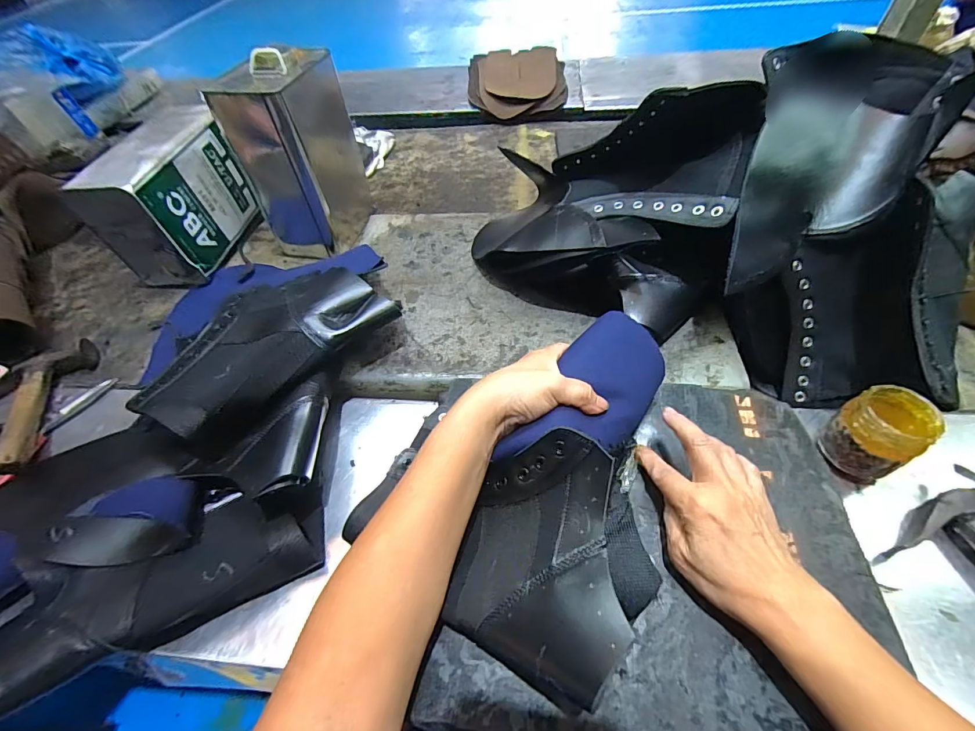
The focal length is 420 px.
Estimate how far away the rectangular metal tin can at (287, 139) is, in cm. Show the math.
Opposite edges: (253, 49), (353, 245)
Physical size ≈ 31.3 cm
Size in pixels = √((353 - 253)² + (245 - 49)²) = 220 px
Distance = focal length · physical size / size in pixels = 420 · 31.3 / 220 = 59.8 cm
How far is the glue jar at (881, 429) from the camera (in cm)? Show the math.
Opposite edges: (827, 463), (929, 400)
Physical size ≈ 10.1 cm
Size in pixels = √((929 - 827)² + (463 - 400)²) = 120 px
Distance = focal length · physical size / size in pixels = 420 · 10.1 / 120 = 35.4 cm
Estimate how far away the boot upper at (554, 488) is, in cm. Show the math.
Opposite edges: (641, 325), (521, 679)
Physical size ≈ 27.9 cm
Size in pixels = √((641 - 521)² + (679 - 325)²) = 374 px
Distance = focal length · physical size / size in pixels = 420 · 27.9 / 374 = 31.3 cm
